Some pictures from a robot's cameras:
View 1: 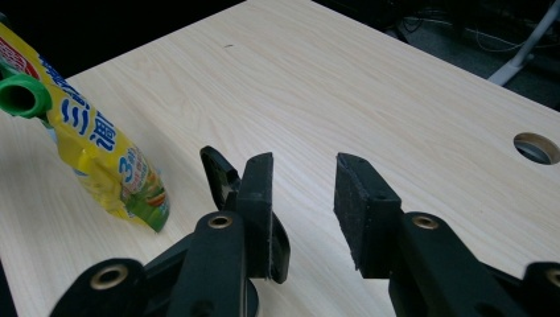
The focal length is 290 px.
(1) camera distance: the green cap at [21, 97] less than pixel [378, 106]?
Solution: Yep
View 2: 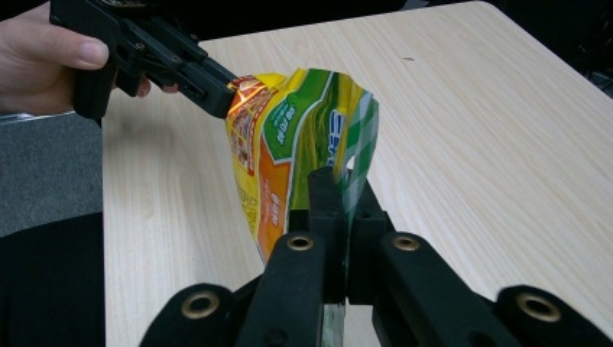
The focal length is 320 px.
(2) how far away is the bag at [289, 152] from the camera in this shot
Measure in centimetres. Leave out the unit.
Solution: 13.2
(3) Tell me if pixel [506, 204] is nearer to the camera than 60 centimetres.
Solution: Yep
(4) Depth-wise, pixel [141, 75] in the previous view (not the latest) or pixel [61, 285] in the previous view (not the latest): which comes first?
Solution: pixel [61, 285] in the previous view (not the latest)
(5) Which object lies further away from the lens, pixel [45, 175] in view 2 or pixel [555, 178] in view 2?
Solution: pixel [45, 175] in view 2
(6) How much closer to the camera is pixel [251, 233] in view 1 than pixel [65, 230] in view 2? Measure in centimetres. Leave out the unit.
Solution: 27.7
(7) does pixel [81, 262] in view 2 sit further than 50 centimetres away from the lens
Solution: Nope
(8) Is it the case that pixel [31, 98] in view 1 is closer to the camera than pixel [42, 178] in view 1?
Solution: Yep
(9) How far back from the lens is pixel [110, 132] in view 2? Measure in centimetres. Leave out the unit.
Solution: 32.5
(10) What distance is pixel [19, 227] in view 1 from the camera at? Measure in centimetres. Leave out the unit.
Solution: 30.0
